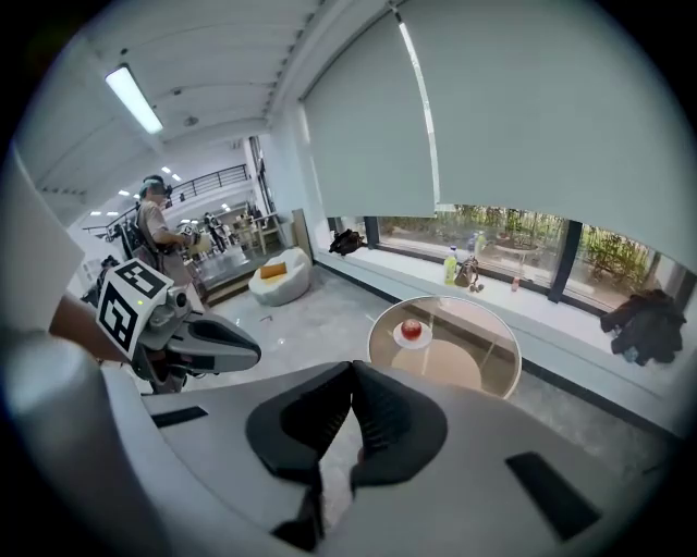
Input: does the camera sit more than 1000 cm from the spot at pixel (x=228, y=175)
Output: no
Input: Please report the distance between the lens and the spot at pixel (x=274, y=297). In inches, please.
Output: 77.5 in, roughly.
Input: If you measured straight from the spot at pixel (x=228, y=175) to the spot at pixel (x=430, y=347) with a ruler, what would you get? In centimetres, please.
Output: Around 974.6 cm.
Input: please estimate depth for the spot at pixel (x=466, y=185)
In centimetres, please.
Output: Depth: 85.6 cm.
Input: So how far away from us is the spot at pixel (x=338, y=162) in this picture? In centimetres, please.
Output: Somewhere near 177.1 cm.
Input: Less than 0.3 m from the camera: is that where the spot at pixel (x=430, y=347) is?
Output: no
